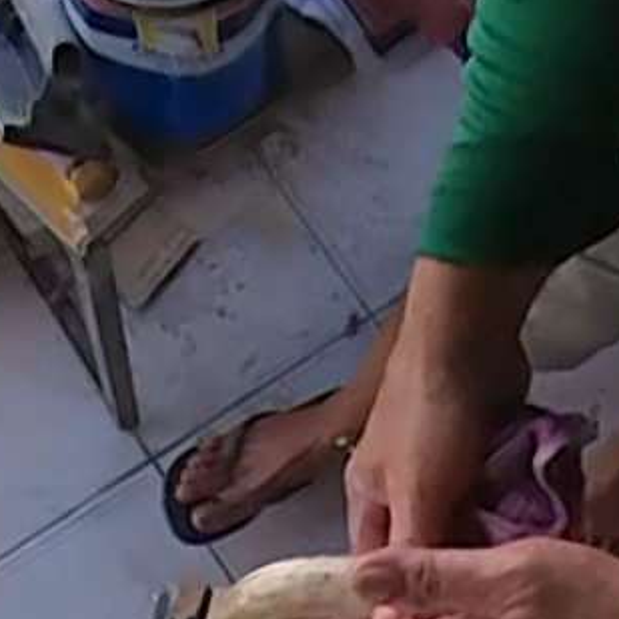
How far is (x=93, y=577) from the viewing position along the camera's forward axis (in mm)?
1393

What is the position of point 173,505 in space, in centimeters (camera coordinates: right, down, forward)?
(-14.3, 20.6, 132.5)

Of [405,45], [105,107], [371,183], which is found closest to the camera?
[105,107]

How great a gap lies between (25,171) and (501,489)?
1.642 ft

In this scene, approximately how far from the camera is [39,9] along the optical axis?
93.5 centimetres

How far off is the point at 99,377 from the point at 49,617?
27.7 cm

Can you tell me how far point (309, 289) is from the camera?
1.494 m

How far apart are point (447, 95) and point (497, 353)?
1.091m

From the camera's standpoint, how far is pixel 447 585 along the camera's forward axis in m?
0.483

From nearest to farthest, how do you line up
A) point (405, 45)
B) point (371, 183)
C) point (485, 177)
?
point (485, 177) < point (405, 45) < point (371, 183)

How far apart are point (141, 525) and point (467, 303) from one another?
3.047ft

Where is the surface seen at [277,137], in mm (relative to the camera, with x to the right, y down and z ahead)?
(-38, -201, 1505)

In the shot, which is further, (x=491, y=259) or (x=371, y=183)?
(x=371, y=183)

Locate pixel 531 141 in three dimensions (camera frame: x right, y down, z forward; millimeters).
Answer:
(90, -68, 531)

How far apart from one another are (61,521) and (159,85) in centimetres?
62.4

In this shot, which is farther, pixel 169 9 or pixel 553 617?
pixel 169 9

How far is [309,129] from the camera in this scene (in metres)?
1.531

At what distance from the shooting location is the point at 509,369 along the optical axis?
572 millimetres

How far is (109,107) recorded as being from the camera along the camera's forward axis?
947mm

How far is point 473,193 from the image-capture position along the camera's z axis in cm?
54.1

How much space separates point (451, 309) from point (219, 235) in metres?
0.952

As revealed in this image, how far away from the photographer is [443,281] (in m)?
0.549

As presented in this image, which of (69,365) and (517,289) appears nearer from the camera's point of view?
(517,289)
